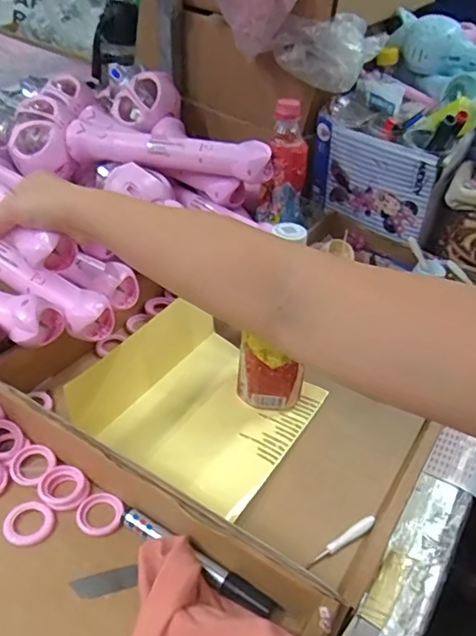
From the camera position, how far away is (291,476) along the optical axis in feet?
1.53

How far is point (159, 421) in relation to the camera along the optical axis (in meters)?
0.50

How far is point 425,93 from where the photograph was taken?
0.78m

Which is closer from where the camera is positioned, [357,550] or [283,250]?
[283,250]

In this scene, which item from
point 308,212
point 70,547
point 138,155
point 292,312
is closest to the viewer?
point 292,312

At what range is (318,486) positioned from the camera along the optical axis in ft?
1.53

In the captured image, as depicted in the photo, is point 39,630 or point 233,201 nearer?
point 39,630

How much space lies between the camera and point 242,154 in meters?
0.65

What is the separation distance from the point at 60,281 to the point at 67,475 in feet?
0.65

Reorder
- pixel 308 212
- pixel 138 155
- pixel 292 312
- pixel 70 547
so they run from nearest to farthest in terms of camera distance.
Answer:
pixel 292 312 < pixel 70 547 < pixel 138 155 < pixel 308 212

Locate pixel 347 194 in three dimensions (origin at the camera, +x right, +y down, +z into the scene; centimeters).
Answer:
(15.7, -17.4, 76.3)

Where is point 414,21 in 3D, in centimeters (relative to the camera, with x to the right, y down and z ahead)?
(24.7, -41.1, 76.4)

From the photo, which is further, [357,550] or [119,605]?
[357,550]

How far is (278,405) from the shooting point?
1.699 feet

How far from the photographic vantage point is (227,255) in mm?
369

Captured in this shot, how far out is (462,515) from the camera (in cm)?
45.0

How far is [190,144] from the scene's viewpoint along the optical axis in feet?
2.17

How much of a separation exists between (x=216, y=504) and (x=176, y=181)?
462 mm

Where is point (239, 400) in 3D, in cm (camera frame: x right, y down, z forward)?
(0.1, 8.5, 53.1)

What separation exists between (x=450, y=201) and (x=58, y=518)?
59.0cm

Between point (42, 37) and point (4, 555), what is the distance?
1286 millimetres

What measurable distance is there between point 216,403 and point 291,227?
0.645 feet

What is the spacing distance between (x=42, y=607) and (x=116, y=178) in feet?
1.57
